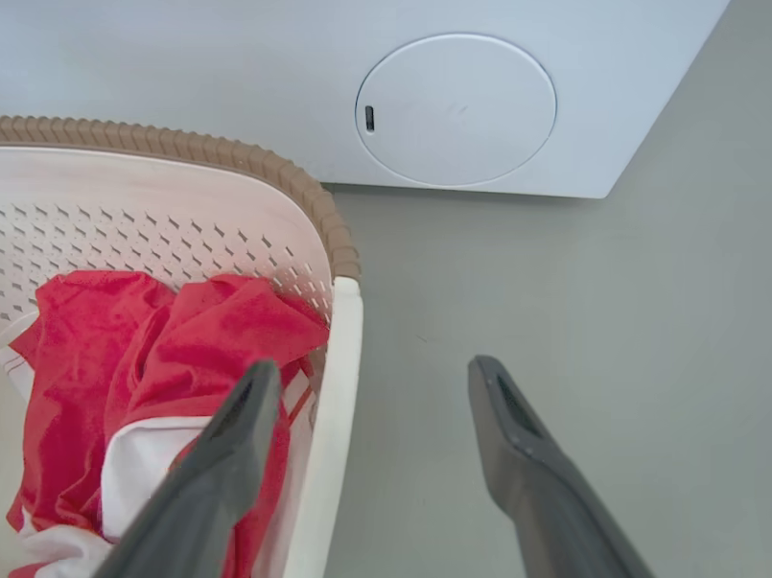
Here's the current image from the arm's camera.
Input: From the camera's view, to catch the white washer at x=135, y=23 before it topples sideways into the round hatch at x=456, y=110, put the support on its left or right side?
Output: right
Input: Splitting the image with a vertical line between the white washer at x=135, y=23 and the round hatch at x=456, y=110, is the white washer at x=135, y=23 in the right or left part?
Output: left
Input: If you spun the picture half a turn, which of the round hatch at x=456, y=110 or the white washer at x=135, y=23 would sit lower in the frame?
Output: the white washer
